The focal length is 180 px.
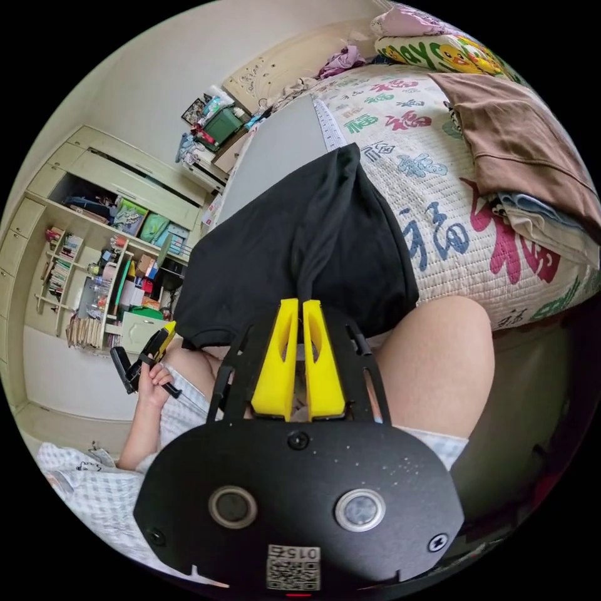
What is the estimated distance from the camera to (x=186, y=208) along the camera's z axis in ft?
6.23

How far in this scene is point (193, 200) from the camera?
1977mm

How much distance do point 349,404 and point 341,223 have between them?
0.799 ft

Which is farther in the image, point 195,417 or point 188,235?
point 188,235

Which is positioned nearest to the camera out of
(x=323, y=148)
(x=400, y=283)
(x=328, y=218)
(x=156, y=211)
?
(x=400, y=283)

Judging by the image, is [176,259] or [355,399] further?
[176,259]

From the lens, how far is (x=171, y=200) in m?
1.70

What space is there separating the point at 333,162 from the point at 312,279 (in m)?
0.22

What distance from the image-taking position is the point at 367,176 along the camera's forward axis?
261 mm

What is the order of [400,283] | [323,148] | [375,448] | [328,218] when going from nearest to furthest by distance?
[375,448] < [400,283] < [328,218] < [323,148]

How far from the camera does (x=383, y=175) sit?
0.789ft

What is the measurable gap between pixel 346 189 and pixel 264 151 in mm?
600

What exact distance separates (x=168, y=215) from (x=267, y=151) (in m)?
2.02

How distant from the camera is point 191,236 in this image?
1991 millimetres

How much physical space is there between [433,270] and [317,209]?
0.19m

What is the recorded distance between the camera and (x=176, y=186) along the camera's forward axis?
1.71 metres

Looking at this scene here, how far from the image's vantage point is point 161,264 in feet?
4.27

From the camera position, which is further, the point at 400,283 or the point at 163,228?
the point at 163,228

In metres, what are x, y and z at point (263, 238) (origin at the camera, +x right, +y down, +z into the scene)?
(-0.072, -0.123, 0.309)

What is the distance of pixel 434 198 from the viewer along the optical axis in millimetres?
182

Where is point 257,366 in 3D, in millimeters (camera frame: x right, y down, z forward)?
(-19, 26, 73)

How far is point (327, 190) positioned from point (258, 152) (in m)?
0.64

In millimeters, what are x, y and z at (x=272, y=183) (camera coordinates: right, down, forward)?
(-79, -326, 405)
